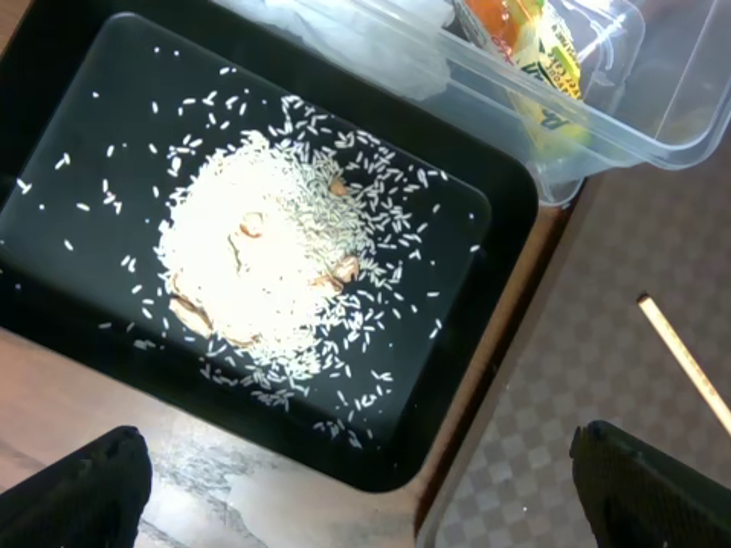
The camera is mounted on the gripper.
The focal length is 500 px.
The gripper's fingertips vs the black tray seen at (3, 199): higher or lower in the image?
lower
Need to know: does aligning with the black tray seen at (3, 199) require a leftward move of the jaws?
yep
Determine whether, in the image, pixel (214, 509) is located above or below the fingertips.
below
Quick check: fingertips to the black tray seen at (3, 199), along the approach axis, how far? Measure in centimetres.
18.6 cm
